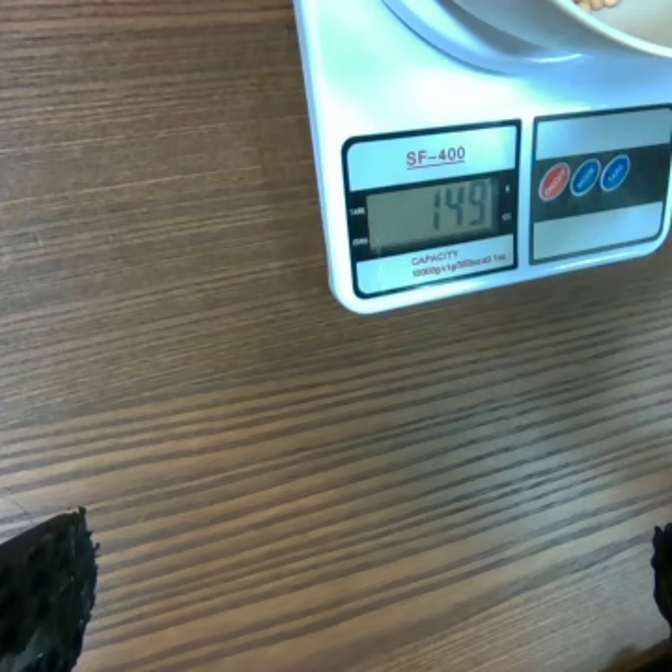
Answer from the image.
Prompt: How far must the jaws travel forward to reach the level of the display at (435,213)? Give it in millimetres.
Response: 141

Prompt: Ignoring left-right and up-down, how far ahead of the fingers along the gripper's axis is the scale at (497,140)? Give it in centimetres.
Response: 15.2

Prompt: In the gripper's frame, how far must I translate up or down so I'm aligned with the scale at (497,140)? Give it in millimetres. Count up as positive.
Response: 40

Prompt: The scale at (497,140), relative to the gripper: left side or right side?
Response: right

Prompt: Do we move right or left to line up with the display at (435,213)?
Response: right

